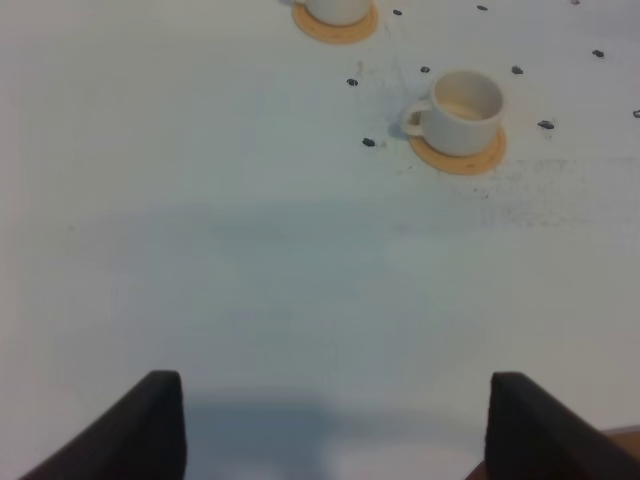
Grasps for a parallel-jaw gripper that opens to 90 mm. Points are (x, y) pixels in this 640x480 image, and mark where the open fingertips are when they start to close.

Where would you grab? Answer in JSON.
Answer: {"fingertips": [[401, 110], [507, 146]]}

